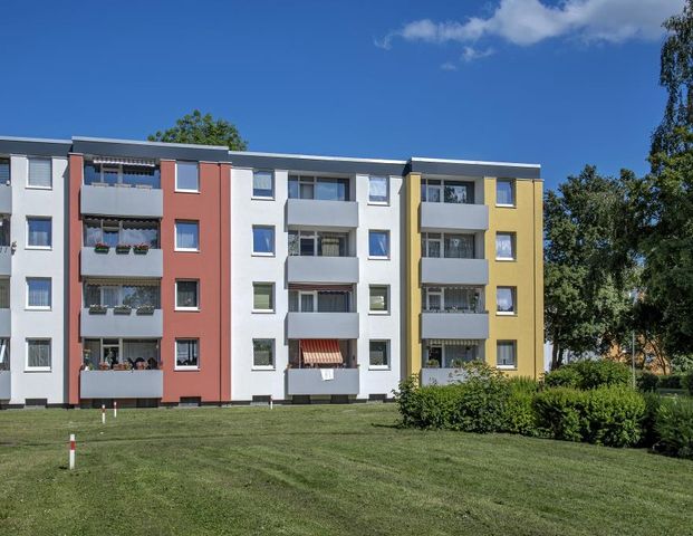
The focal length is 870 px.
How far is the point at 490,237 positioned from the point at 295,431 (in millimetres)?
23673

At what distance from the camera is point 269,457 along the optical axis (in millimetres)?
17078

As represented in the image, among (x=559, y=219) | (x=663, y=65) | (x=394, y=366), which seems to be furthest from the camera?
(x=559, y=219)

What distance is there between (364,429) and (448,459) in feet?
26.7

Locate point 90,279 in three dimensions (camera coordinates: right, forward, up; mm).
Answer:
(-11817, 40375, -542)

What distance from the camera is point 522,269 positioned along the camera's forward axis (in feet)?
151

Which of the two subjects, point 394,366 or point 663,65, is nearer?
point 663,65

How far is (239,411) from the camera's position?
3597 centimetres

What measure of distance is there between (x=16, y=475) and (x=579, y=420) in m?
12.8

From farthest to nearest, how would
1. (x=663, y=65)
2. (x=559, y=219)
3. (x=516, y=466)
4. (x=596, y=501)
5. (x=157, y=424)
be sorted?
(x=559, y=219) > (x=663, y=65) > (x=157, y=424) > (x=516, y=466) > (x=596, y=501)

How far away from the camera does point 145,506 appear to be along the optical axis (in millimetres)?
12234

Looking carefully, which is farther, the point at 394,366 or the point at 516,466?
the point at 394,366

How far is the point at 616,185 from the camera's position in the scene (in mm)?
52781

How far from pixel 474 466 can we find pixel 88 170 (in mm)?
29668

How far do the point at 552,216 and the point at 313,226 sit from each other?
19468 millimetres

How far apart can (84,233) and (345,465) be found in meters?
27.7

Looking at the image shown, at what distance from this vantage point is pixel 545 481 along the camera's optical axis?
14594 millimetres

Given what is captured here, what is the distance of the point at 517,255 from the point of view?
45.9 m

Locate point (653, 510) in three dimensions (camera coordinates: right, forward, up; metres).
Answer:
(4.46, 12.69, -3.53)

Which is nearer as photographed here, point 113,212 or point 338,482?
point 338,482

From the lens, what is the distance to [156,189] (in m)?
40.7

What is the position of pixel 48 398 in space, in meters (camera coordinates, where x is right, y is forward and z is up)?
(-13.50, 39.56, -5.89)

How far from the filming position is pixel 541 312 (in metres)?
46.2
